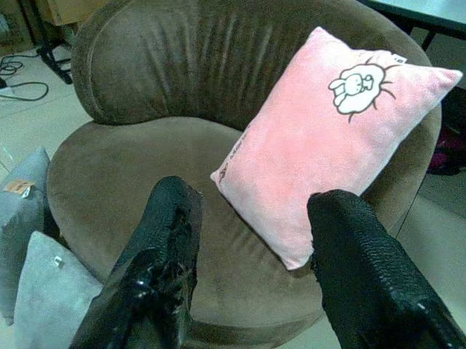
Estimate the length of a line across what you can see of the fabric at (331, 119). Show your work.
Actual span ≈ 37.7 cm
Endpoints: (246, 221), (389, 51)
Apparent span = √((389 − 246)² + (221 − 51)²) = 222 px
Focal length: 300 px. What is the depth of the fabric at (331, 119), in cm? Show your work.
Distance = focal length × actual span / apparent span = 300 × 37.7 / 222 = 50.9 cm
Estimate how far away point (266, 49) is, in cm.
76.5
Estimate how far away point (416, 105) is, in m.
0.423
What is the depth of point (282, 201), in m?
0.509
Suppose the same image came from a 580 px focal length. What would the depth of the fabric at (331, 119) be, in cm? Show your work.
Distance = focal length × actual span / apparent span = 580 × 37.7 / 222 = 98.5 cm
